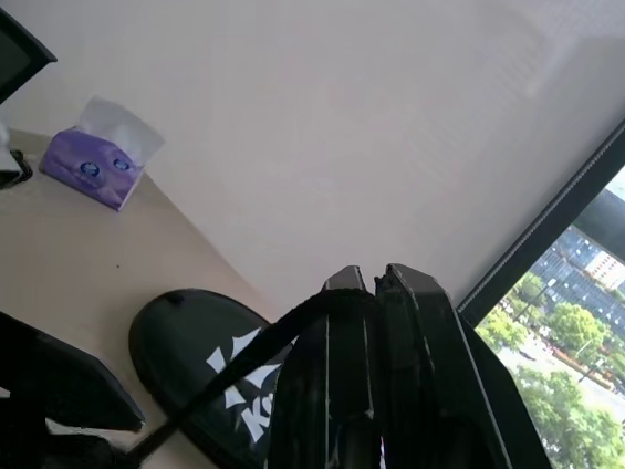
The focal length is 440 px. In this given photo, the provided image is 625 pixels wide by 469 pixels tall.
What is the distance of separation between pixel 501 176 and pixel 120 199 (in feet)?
2.33

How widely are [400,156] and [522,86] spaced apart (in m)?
0.27

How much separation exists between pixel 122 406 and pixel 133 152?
0.41 m

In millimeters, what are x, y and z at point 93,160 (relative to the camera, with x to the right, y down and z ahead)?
(-239, -80, 484)

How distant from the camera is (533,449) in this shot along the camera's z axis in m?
0.06

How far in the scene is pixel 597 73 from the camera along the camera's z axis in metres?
0.84

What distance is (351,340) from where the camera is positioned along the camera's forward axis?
0.232 feet

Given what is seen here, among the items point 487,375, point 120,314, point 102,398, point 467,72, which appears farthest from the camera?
point 467,72

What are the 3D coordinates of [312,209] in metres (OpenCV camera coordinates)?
(0.000, -0.045, 0.811)

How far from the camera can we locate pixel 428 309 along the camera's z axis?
7.3 cm

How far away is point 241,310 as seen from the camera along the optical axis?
458 mm

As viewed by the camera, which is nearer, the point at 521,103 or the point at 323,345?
the point at 323,345

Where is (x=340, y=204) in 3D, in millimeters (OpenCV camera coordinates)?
(51, -56, 814)

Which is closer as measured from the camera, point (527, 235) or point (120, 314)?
point (120, 314)

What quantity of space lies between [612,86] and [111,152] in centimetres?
92.2

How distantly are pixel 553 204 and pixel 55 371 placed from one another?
0.99 meters

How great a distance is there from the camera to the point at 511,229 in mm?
946

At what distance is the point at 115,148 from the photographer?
0.49 meters

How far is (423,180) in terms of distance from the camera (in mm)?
833

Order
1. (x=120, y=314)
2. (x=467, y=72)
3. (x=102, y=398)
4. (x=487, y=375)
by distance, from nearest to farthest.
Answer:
(x=487, y=375) < (x=102, y=398) < (x=120, y=314) < (x=467, y=72)

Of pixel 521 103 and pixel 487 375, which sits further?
pixel 521 103

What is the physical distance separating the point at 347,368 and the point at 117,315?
14.07 inches

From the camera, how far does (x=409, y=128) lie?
0.79m
